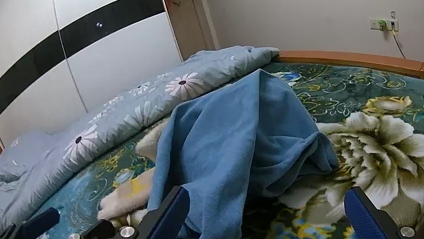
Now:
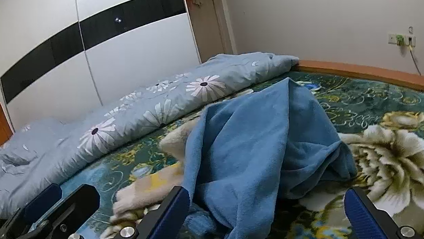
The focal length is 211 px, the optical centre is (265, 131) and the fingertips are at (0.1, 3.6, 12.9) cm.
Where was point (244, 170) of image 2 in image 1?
[213, 171]
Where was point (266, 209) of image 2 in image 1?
[232, 213]
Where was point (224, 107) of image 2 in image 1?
[194, 106]
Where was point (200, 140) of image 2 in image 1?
[168, 143]
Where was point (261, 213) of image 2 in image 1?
[227, 218]
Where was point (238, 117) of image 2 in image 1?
[206, 115]
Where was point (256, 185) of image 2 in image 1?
[220, 188]
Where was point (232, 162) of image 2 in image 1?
[201, 163]
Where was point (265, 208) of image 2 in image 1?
[231, 212]
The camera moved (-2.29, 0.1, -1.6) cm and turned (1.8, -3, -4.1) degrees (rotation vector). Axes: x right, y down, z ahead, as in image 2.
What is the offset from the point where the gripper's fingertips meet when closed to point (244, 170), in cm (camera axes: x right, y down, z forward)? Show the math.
Match in image 1: (213, 171)
Lens distortion: small
Without the rotation = (213, 171) rotated by (-1.8, 3, 4.1) degrees = (221, 174)
Parallax in x = 221 - 244 = -23 px
Pixels from centre = 221 - 265 = -44 px
Depth = (focal length * move right - pixels from centre * move ahead) / parallax = (211 * (-2.29) - (-44) * (-1.6)) / (-23) = (-483.19 - 70.4) / (-23) = -553.59 / (-23) = 24.1 cm
Right of the camera = (x - centre x) * depth / focal length = (244 - 265) * 24.1 / 211 = -2.4 cm
Down from the camera = (y - centre y) * depth / focal length = (170 - 131) * 24.1 / 211 = 4.5 cm
From the fingertips = (right, down, depth) - fingertips = (-2.4, 4.5, 24.1) - (0.1, 3.6, 12.9) = (-2.5, 0.9, 11.2) cm
Between the fingers? no
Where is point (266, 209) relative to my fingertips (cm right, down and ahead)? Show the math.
Match in image 1: (232, 213)
Lens distortion: small
Without the rotation = (232, 213) rotated by (-1.8, 3, 4.1) degrees = (237, 218)
Parallax in x = 237 - 266 = -29 px
Pixels from centre = 237 - 265 = -28 px
Depth = (focal length * move right - pixels from centre * move ahead) / parallax = (211 * (-2.29) - (-28) * (-1.6)) / (-29) = (-483.19 - 44.8) / (-29) = -527.99 / (-29) = 18.2 cm
Right of the camera ≈ 0.1 cm
Down from the camera ≈ 7.0 cm
From the fingertips = (right, down, depth) - fingertips = (0.1, 7.0, 18.2) - (0.1, 3.6, 12.9) = (0.0, 3.4, 5.3) cm
Between the fingers? no
